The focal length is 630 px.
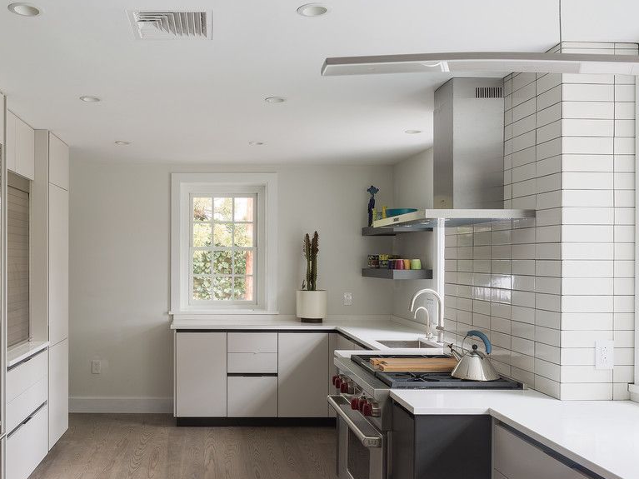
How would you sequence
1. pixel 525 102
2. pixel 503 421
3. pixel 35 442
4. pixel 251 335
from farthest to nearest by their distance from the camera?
1. pixel 251 335
2. pixel 35 442
3. pixel 525 102
4. pixel 503 421

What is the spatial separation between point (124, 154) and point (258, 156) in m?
1.10

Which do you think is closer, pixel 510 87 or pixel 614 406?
pixel 614 406

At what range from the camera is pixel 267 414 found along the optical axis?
202 inches

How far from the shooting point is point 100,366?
18.1 ft

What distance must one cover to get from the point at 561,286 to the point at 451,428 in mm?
709

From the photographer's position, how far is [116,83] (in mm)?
3092

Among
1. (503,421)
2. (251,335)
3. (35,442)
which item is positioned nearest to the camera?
(503,421)

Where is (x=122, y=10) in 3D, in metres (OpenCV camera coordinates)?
(-0.69, -0.80, 2.19)

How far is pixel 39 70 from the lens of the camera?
288 centimetres

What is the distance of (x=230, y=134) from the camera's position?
171 inches

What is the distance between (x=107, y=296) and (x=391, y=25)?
160 inches

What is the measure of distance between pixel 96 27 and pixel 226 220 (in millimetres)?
3487

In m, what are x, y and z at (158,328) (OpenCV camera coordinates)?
(-1.44, 0.80, 5.56)

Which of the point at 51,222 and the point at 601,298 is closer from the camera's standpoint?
the point at 601,298

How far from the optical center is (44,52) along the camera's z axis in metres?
2.63

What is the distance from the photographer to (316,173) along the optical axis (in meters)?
5.74

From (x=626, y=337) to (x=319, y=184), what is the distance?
355 centimetres

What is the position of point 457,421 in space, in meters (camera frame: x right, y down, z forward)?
(0.51, 0.68, 2.33)

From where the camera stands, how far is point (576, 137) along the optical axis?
2.52 m

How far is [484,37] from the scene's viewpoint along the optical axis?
2451 mm

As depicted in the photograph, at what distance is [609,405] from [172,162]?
13.6 ft

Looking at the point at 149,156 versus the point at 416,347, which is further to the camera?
the point at 149,156
